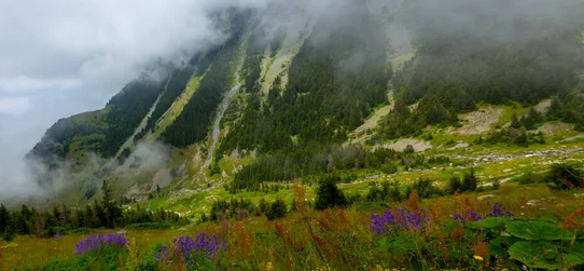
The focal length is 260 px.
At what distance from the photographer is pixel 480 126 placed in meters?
69.5

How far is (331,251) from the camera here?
105 inches

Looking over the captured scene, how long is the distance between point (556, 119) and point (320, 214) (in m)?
84.8

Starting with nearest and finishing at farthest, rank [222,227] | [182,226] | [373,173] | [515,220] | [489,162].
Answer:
1. [515,220]
2. [222,227]
3. [182,226]
4. [489,162]
5. [373,173]

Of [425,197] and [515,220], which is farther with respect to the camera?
[425,197]

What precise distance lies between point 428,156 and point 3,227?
7945cm

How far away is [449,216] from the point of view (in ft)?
16.8

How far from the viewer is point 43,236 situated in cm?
2603

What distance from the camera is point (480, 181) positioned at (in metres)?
26.9

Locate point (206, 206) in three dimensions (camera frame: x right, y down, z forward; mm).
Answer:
(-21252, 17705, 65426)

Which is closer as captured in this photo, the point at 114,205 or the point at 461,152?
the point at 114,205

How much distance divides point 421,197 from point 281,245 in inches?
905

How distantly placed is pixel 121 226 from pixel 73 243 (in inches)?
1240

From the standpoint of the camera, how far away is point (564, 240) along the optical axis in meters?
2.10

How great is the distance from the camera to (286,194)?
192 ft

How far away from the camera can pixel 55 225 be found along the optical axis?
127 feet

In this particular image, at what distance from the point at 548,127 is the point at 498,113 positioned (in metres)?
13.4

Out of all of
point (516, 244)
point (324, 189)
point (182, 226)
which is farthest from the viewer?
point (182, 226)

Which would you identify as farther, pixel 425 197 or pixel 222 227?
pixel 425 197

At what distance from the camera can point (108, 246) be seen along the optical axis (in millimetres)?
7972

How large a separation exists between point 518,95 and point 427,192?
7445 centimetres

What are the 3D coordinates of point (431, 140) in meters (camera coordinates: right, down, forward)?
(37.48, 1.50, 71.07)

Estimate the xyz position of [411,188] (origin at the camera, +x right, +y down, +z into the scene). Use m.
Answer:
(12.80, 5.69, 28.40)
